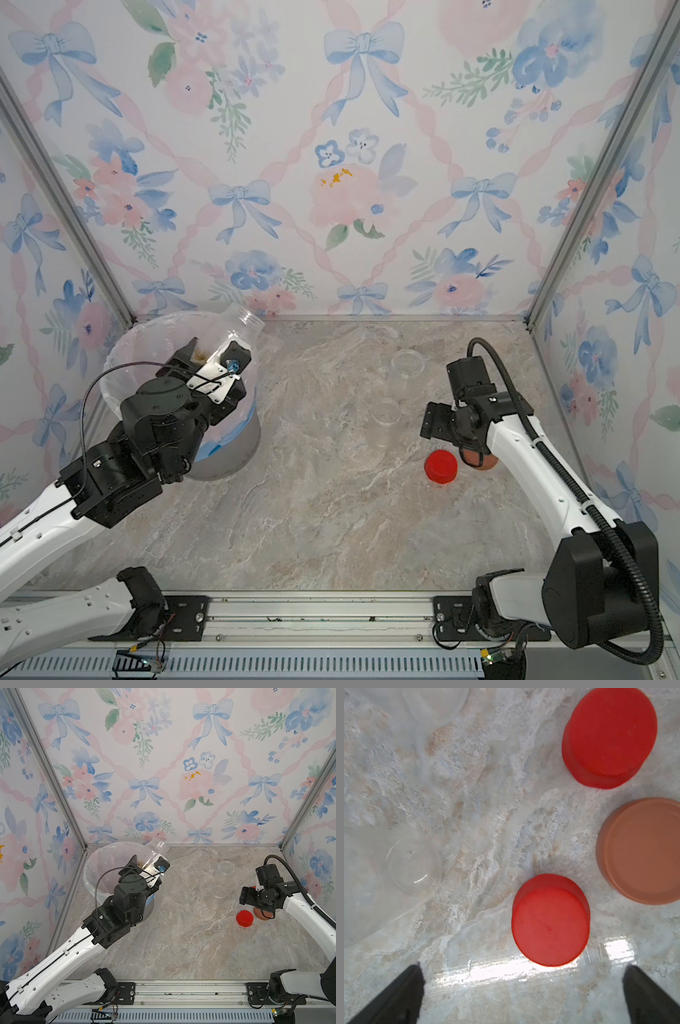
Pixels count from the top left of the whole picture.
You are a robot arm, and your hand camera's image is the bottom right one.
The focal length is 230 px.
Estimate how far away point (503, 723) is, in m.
0.21
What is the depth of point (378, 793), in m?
0.23
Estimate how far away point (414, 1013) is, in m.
0.09
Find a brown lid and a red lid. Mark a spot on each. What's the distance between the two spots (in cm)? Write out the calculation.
Brown lid: at (652, 850), depth ≈ 18.4 cm
Red lid: at (550, 921), depth ≈ 17.9 cm
Difference in the image plane ≈ 9.7 cm
Depth difference = 18.4 - 17.9 = 0.5 cm
Distance = sqrt(difference in the image plane^2 + depth difference^2) = sqrt(9.7^2 + 0.5^2) = 9.7 cm
